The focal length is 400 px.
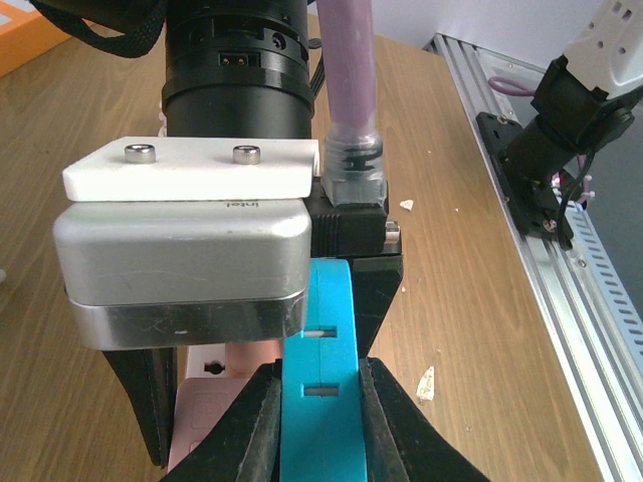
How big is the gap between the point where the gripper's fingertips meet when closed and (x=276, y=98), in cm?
9.6

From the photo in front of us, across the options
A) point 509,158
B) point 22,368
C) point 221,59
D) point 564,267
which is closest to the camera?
point 221,59

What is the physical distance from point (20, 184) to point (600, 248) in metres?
0.56

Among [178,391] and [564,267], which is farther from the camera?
[564,267]

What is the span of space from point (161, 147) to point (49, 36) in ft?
1.24

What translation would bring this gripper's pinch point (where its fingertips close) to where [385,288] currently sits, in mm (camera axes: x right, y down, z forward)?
(21, -20, 37)

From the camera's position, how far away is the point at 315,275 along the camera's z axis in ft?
0.32

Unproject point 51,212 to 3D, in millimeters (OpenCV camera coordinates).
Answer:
(-185, -23, 270)

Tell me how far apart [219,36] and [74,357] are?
0.644 feet

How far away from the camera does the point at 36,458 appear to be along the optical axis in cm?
19.6

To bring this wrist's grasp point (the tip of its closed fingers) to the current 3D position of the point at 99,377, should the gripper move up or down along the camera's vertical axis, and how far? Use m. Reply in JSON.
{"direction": "down", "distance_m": 0.041}

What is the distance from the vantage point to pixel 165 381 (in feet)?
0.43

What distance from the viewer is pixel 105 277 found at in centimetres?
7.1

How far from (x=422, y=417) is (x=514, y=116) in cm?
60.2

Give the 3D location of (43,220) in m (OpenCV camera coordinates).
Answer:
(-0.187, -0.017, 0.265)

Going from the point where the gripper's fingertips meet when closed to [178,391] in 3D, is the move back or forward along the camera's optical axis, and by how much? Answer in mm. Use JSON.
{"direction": "forward", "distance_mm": 52}

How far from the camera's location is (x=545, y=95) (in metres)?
0.40

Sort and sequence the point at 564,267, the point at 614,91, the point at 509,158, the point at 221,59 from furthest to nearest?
the point at 509,158, the point at 564,267, the point at 614,91, the point at 221,59

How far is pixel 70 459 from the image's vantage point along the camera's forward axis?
0.20 meters

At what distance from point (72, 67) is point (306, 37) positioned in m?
0.31

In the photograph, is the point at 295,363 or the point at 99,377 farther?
the point at 99,377

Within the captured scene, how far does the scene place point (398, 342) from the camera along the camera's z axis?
0.30 m

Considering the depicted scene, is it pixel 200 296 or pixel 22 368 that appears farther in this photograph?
pixel 22 368

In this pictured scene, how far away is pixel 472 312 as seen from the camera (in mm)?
337

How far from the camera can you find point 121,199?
0.07 meters

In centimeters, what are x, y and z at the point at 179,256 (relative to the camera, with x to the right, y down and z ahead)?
(-2.5, 0.2, 6.9)
